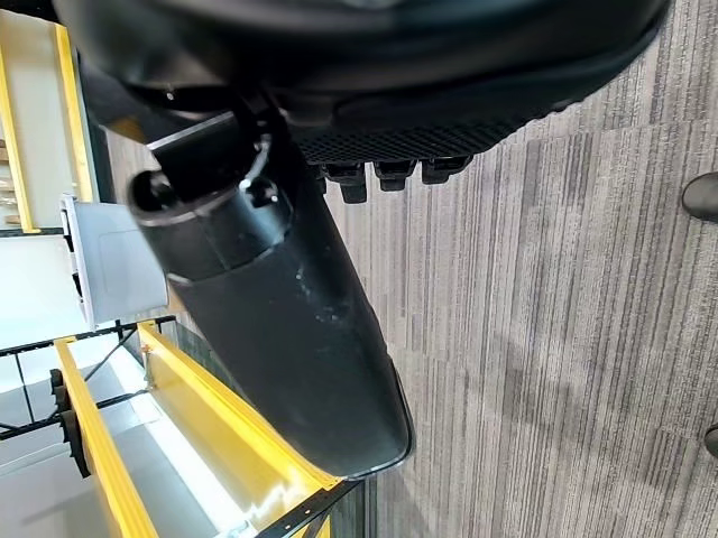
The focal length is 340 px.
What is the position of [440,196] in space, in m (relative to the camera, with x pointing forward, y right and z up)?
(0.767, 0.187, 0.187)

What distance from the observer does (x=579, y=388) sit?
605mm

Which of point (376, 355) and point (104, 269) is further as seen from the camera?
point (104, 269)

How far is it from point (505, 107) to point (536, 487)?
2.767 feet

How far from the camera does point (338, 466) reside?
3.37 inches

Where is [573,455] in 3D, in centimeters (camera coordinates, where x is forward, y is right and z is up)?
(62.6, 40.0, -32.8)

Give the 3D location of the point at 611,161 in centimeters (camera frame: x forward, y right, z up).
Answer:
(52.9, 39.7, 18.2)

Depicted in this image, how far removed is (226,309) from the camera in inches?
2.51

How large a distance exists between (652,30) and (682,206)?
60.7cm

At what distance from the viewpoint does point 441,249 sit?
2.560ft

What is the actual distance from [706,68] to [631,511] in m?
0.690

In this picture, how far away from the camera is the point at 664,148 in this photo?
48.3 cm

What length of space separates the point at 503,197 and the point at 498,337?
28.4cm

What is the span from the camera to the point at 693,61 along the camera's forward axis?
447mm

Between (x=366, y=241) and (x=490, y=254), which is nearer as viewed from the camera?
(x=490, y=254)

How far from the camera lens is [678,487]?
517mm

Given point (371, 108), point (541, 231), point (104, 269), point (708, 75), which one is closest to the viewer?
point (371, 108)

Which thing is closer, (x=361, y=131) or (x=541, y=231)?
(x=361, y=131)

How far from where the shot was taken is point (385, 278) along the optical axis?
926mm

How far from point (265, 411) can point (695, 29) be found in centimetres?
70.2

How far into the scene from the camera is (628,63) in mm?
49

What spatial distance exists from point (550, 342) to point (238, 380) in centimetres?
68.2

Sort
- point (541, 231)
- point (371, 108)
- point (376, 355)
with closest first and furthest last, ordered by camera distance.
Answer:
point (371, 108) < point (376, 355) < point (541, 231)
